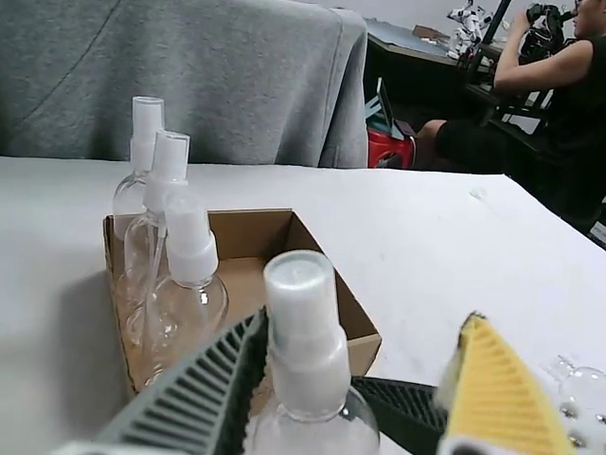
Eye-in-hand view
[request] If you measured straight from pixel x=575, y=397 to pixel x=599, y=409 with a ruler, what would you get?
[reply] 2 cm
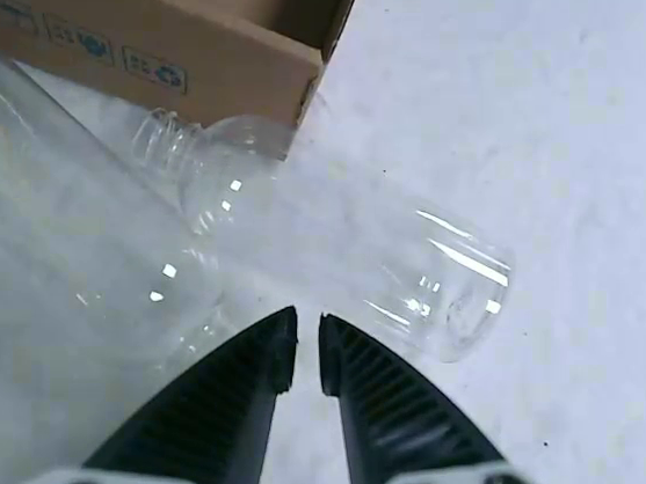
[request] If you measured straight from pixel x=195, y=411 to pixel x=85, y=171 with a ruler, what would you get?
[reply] 11 cm
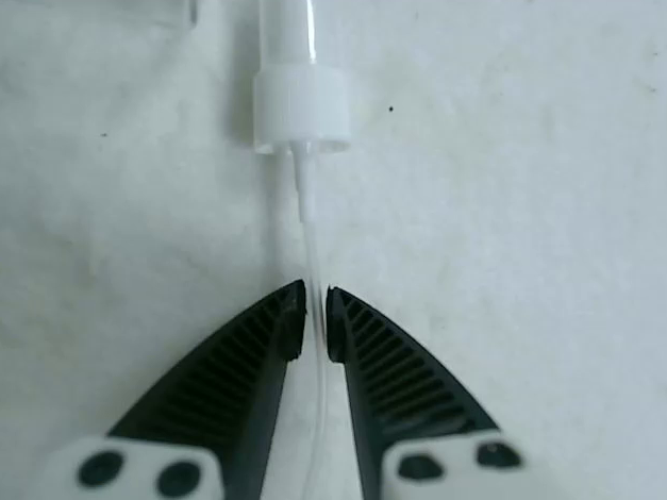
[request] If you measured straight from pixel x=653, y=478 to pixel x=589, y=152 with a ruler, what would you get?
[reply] 12 cm
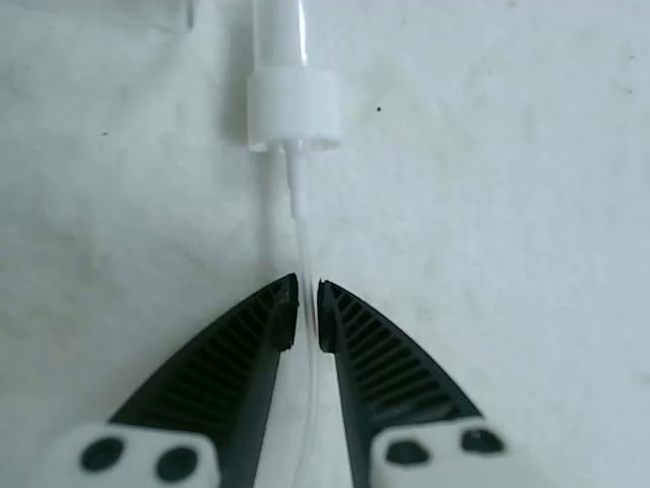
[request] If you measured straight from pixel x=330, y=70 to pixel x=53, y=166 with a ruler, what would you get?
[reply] 8 cm
